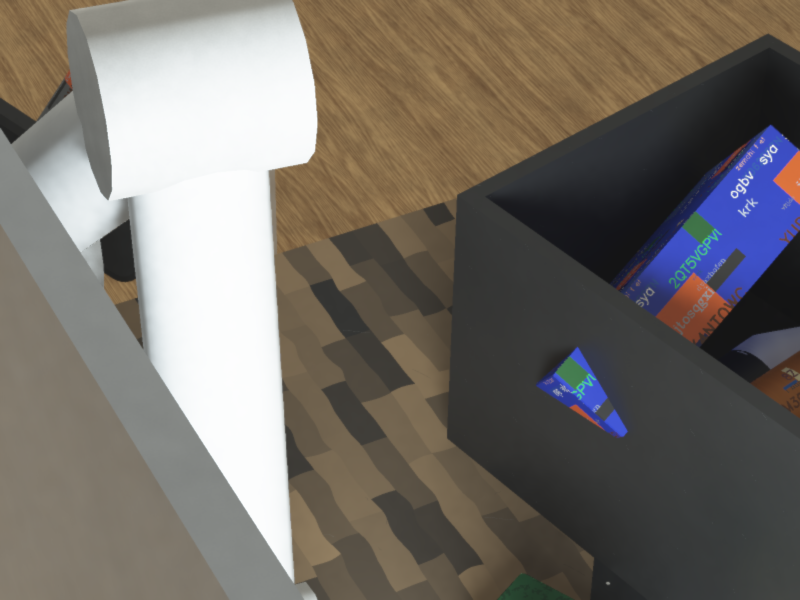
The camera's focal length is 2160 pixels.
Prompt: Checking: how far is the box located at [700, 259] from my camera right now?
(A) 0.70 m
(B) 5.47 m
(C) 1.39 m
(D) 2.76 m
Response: C

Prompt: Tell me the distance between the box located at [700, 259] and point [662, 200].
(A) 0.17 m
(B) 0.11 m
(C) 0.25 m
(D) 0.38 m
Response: A

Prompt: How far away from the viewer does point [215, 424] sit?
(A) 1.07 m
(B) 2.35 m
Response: A

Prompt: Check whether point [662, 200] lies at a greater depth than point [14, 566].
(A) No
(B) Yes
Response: B

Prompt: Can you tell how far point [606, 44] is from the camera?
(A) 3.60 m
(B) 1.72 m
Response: A

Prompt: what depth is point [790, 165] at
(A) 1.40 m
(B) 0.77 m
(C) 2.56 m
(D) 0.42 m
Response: A

